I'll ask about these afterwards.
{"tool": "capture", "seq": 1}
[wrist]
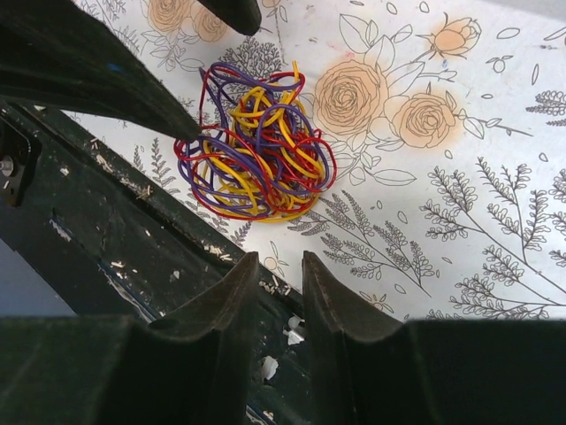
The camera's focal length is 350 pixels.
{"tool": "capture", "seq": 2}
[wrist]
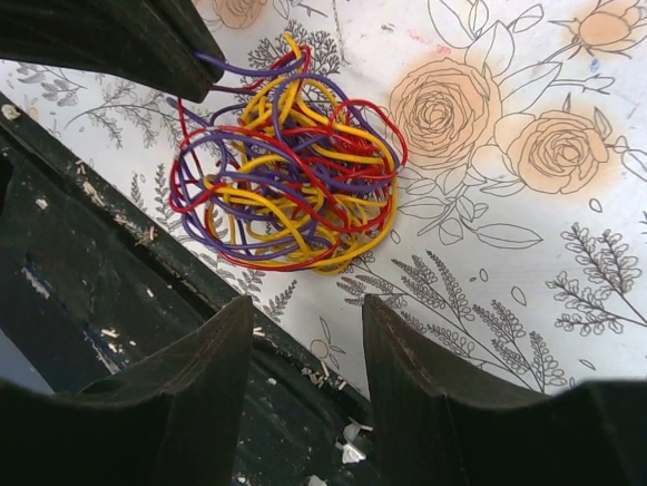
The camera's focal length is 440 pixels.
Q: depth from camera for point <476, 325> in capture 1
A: 33mm
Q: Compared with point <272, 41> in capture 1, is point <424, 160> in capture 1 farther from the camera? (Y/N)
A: N
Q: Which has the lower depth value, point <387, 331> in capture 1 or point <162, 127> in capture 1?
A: Point <387, 331> in capture 1
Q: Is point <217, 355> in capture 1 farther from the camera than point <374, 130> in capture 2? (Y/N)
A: N
